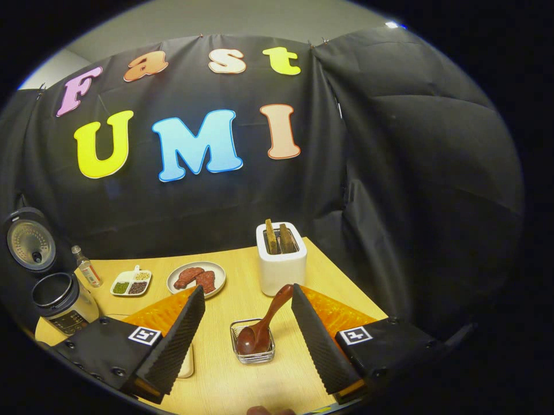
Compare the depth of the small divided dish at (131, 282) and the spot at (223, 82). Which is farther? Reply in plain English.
My answer is the spot at (223, 82).
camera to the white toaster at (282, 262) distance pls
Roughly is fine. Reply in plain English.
Maybe 43 cm.
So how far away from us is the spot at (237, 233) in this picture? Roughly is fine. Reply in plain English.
That's 83 cm.
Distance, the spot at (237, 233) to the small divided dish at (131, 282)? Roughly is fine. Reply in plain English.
I get 53 cm.
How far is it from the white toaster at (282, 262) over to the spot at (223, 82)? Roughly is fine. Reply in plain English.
The distance is about 88 cm.
